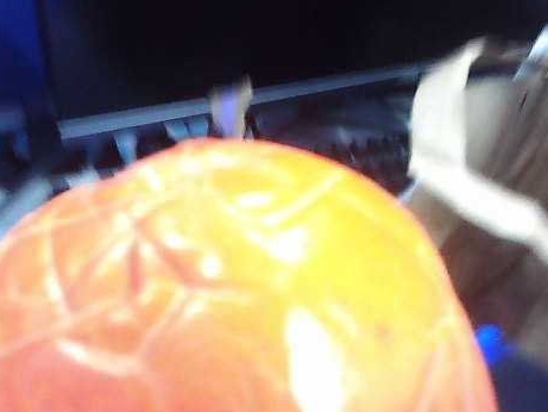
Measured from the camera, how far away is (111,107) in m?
0.379

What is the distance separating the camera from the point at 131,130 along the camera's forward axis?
399 millimetres

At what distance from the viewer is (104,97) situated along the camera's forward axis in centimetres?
37.1

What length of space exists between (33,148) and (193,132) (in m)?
0.154

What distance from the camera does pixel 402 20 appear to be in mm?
454

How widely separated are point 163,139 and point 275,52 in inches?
5.99

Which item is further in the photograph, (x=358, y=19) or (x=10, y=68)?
(x=10, y=68)

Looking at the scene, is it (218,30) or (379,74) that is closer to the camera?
(218,30)

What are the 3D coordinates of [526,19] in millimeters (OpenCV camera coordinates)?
(253, -187, 536)

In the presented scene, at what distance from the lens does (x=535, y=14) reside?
21.19 inches

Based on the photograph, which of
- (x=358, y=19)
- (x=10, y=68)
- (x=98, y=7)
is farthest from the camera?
(x=10, y=68)

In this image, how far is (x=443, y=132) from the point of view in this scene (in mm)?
182

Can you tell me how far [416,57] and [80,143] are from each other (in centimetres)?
30.6

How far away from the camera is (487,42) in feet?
1.748

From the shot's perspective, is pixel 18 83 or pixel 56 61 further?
pixel 18 83

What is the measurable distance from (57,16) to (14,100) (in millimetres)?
315

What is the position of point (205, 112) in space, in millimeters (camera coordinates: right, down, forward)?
(-54, -73, 420)

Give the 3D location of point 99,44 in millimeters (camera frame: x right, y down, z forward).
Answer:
(-109, -101, 341)

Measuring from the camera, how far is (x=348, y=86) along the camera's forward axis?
0.477m

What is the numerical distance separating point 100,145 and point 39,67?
0.470 feet

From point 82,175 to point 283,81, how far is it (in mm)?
203

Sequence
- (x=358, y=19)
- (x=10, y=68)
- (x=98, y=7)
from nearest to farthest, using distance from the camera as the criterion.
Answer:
(x=98, y=7), (x=358, y=19), (x=10, y=68)

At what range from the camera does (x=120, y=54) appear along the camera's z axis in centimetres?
35.3
